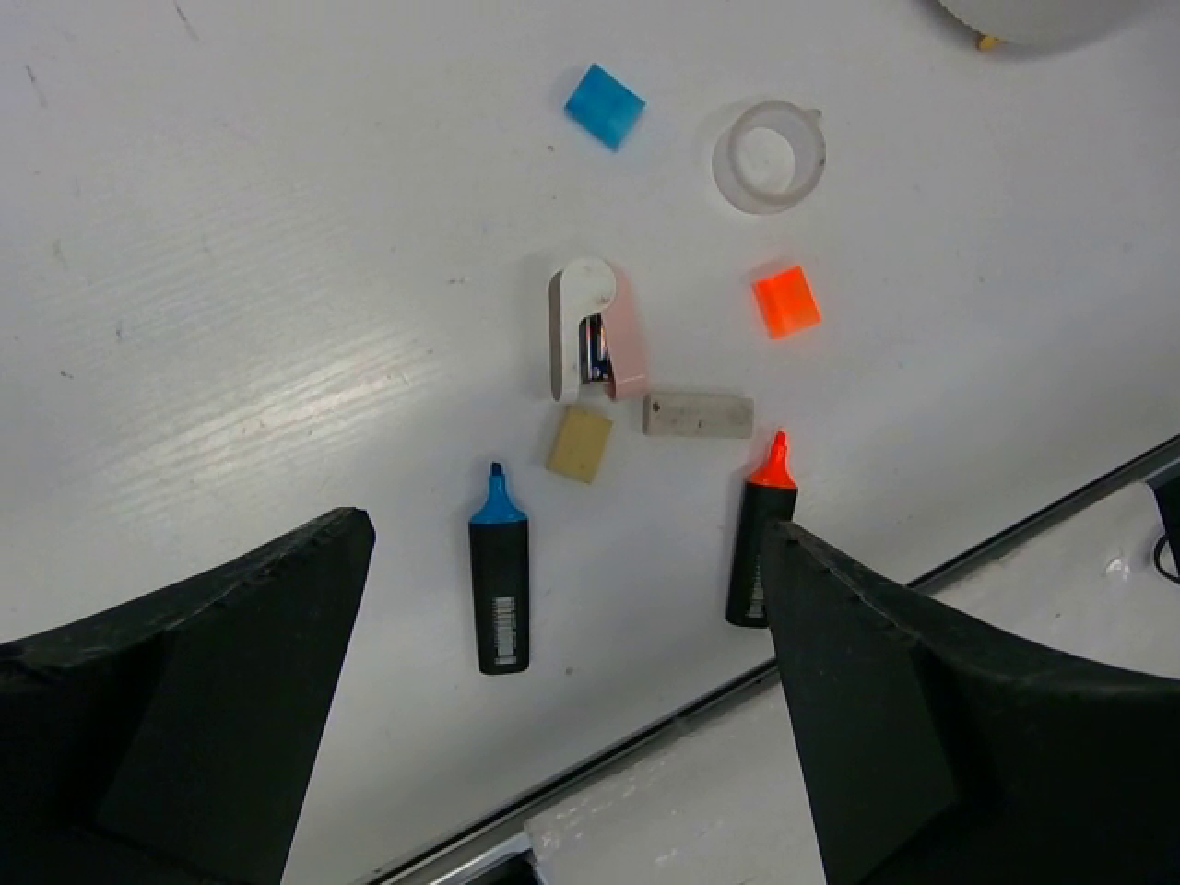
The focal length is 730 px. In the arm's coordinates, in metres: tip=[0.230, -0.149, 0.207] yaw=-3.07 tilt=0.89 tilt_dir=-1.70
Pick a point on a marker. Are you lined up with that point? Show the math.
Marker: at (498, 530)
Spot straight below the gripper: (479, 477)
Gap right in the picture ≈ 0.007 m
Gap up in the picture ≈ -0.023 m
Picture right, in the arm's axes = (cos(yaw), sin(yaw)) = (cos(-3.07), sin(-3.07)) = (-0.997, -0.072)
Picture up, in the arm's axes = (-sin(yaw), cos(yaw)) = (0.072, -0.997)
Move = gap right * picture right + gap up * picture up = 0.007 * (-0.997, -0.072) + (-0.023) * (0.072, -0.997) = (-0.009, 0.022) m
New position = tip + move = (0.230, -0.149) + (-0.009, 0.022) = (0.221, -0.127) m
Length of the move = sqrt((-0.009)^2 + 0.022^2) = 0.024 m
Lined up (within 0.02 m)? 0.024 >= 0.02, so no
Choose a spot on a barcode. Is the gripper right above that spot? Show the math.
Barcode: at (502, 607)
Spot straight below the gripper: (479, 477)
Gap right in the picture ≈ 0.010 m
Gap up in the picture ≈ -0.060 m
Picture right, in the arm's axes = (cos(yaw), sin(yaw)) = (cos(-3.07), sin(-3.07)) = (-0.997, -0.072)
Picture up, in the arm's axes = (-sin(yaw), cos(yaw)) = (0.072, -0.997)
Move = gap right * picture right + gap up * picture up = 0.010 * (-0.997, -0.072) + (-0.060) * (0.072, -0.997) = (-0.014, 0.059) m
New position = tip + move = (0.230, -0.149) + (-0.014, 0.059) = (0.216, -0.090) m
Length of the move = sqrt((-0.014)^2 + 0.059^2) = 0.061 m
Lined up (within 0.02 m)? 0.061 >= 0.02, so no
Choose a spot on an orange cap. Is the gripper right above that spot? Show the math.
Orange cap: at (788, 308)
Spot straight below the gripper: (479, 477)
Gap right in the picture ≈ 0.152 m
Gap up in the picture ≈ 0.084 m
Picture right, in the arm's axes = (cos(yaw), sin(yaw)) = (cos(-3.07), sin(-3.07)) = (-0.997, -0.072)
Picture up, in the arm's axes = (-sin(yaw), cos(yaw)) = (0.072, -0.997)
Move = gap right * picture right + gap up * picture up = 0.152 * (-0.997, -0.072) + 0.084 * (0.072, -0.997) = (-0.145, -0.095) m
New position = tip + move = (0.230, -0.149) + (-0.145, -0.095) = (0.085, -0.244) m
Length of the move = sqrt((-0.145)^2 + (-0.095)^2) = 0.173 m
Lined up (within 0.02 m)? 0.173 >= 0.02, so no
